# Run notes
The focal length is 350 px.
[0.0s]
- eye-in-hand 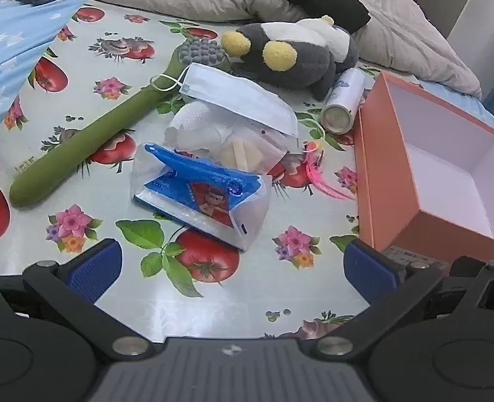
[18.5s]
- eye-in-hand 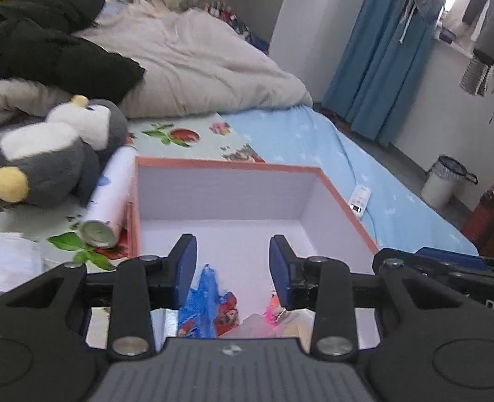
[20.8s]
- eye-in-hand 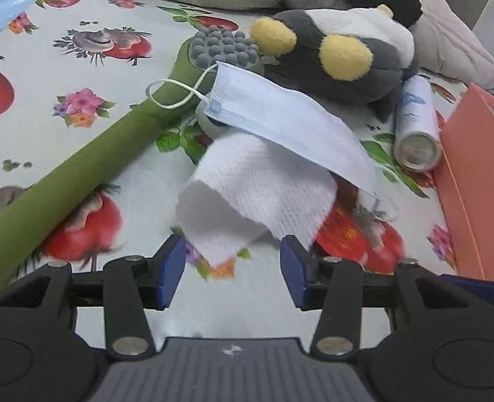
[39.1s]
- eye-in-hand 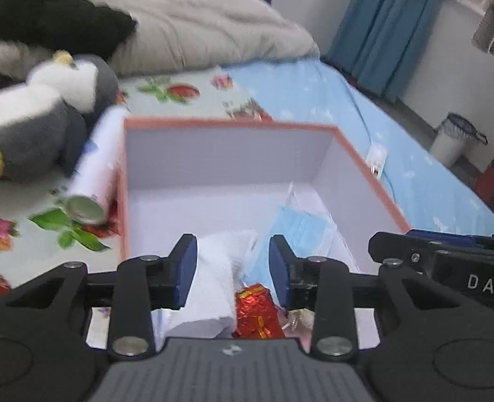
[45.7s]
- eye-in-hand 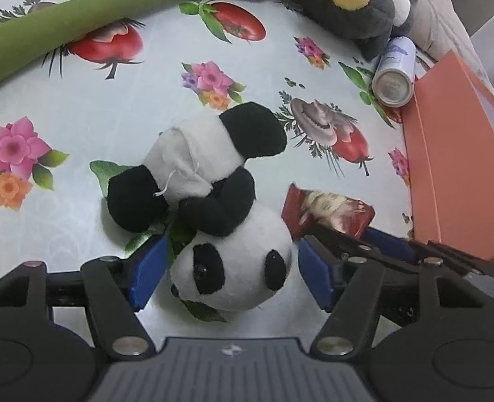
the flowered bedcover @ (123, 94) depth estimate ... 8.8 in
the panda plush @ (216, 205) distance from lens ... 6.0 in
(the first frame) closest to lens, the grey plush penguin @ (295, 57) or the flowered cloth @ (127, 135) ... the flowered cloth
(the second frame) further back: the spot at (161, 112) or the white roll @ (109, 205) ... the spot at (161, 112)
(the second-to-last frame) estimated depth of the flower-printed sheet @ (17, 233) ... 14.5 in
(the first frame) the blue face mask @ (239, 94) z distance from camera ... 18.3 in
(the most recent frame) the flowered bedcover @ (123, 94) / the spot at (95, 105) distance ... 1.0 in
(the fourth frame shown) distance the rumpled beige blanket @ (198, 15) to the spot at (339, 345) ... 36.5 in
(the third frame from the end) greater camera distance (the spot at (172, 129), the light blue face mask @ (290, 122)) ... the spot at (172, 129)
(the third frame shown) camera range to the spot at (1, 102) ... 10.1 in
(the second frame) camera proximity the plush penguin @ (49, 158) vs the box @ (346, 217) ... the plush penguin
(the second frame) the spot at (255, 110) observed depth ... 38.8 in
